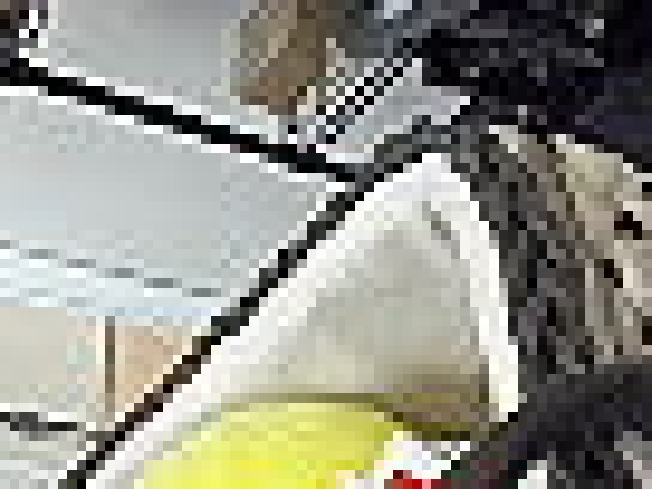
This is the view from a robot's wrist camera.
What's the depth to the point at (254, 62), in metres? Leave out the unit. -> 1.18
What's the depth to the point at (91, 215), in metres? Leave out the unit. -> 1.89
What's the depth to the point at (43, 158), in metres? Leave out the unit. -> 1.71
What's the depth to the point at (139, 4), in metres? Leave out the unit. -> 1.39
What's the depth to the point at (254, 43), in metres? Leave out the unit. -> 1.20
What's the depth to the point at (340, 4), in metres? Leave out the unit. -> 1.14
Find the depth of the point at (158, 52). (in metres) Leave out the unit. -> 1.48
